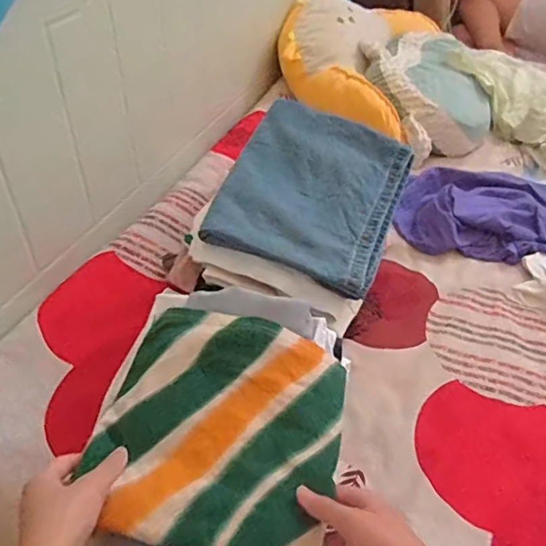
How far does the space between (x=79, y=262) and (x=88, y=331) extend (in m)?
0.144

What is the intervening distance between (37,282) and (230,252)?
294mm

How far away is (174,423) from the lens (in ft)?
1.810

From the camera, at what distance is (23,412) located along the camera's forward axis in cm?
69.4

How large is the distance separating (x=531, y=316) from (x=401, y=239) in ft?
0.897

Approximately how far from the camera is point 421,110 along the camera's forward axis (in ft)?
4.020

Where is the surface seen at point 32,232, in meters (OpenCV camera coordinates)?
(-0.341, -0.057, 0.765)

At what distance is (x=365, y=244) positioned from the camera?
77.1 cm

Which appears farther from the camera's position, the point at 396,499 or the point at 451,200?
the point at 451,200

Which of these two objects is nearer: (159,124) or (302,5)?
(159,124)

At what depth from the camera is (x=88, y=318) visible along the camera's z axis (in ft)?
2.608

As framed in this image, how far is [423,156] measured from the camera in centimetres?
121.6

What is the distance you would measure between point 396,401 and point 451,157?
74.1cm

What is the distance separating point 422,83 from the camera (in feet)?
4.335

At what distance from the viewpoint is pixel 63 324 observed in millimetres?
777

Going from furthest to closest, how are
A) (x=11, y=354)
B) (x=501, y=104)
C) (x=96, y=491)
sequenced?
(x=501, y=104)
(x=11, y=354)
(x=96, y=491)

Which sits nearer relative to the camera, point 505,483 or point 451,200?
point 505,483

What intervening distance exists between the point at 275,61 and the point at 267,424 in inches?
43.01

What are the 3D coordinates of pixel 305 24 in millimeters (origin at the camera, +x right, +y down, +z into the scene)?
(85, -632, 1346)

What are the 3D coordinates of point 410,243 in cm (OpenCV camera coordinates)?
(26.9, -5.7, 102.9)

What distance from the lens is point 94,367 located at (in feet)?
2.466

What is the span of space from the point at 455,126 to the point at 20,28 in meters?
0.948

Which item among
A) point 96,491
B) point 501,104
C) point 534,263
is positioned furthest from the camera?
point 501,104
